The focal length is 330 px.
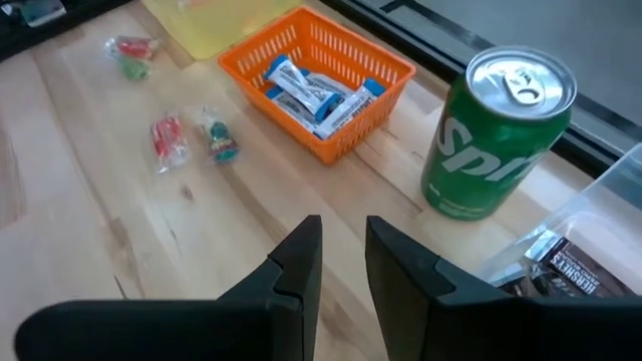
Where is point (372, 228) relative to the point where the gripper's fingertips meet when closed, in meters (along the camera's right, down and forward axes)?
(0.005, -0.004, -0.014)

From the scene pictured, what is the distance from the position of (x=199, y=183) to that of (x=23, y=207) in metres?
0.17

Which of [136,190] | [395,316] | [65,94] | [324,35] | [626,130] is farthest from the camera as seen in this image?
[626,130]

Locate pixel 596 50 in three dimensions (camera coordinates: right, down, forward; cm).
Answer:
(118.4, -55.1, 138.8)

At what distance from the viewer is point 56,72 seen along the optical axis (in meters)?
0.42

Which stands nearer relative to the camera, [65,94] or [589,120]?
[65,94]

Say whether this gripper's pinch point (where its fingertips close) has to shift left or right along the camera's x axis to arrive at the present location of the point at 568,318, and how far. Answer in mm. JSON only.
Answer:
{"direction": "right", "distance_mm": 18}

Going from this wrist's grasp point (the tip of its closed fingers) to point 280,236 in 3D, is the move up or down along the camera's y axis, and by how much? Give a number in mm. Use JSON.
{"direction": "down", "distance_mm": 29}

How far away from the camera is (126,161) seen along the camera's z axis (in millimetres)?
330

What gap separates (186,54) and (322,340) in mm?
366

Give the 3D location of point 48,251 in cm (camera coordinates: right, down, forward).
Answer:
(-24.0, 6.4, 28.6)

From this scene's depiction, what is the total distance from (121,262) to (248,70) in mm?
212

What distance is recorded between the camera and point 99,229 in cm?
29.2

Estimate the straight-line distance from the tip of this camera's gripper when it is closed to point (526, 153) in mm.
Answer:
125

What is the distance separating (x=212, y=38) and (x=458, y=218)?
0.33 metres

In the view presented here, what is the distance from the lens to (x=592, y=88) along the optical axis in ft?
4.22

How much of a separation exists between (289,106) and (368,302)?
19.5cm

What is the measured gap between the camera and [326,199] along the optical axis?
28.5cm

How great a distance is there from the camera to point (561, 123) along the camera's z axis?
16.5 centimetres

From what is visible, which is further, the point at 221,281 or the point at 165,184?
the point at 165,184

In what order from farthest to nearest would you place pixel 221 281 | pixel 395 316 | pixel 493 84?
pixel 221 281 > pixel 493 84 > pixel 395 316

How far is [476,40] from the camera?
150.8 cm

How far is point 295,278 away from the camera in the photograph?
0.07 meters

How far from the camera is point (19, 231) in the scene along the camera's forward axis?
300mm

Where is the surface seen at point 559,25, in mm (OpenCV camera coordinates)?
(1105, -710, 1494)

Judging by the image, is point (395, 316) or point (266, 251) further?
point (266, 251)

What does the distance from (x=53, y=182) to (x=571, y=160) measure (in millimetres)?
486
